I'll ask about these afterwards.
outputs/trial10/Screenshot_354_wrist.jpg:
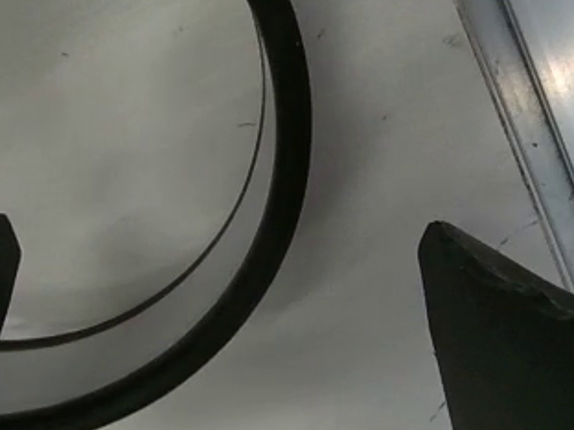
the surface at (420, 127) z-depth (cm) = 16.6
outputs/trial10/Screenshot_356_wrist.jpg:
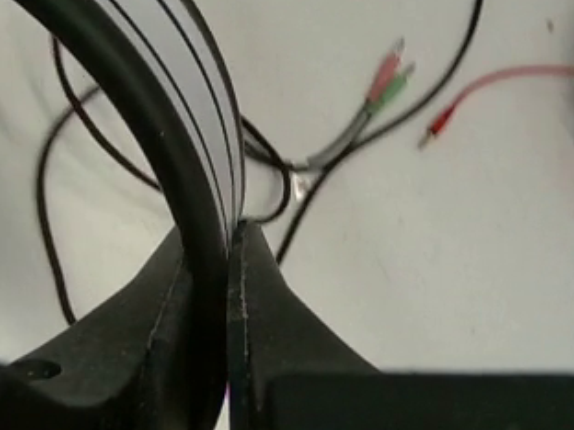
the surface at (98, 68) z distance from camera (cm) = 9.9
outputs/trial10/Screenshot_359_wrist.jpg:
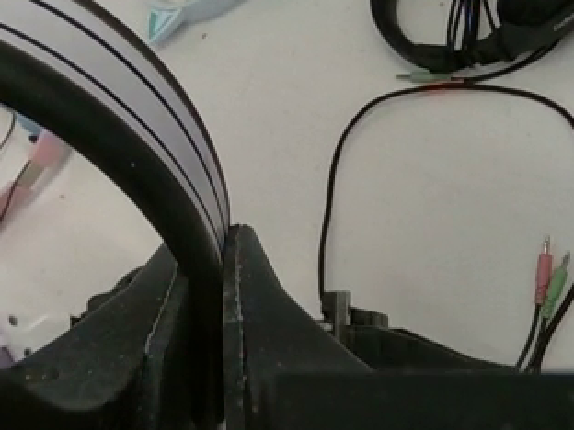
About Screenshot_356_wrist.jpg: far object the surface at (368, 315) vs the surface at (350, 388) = surface at (368, 315)
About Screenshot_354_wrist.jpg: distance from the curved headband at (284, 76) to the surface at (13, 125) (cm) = 7.7
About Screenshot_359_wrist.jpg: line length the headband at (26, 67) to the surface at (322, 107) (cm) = 54.8
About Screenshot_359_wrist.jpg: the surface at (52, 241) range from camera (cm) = 70.0
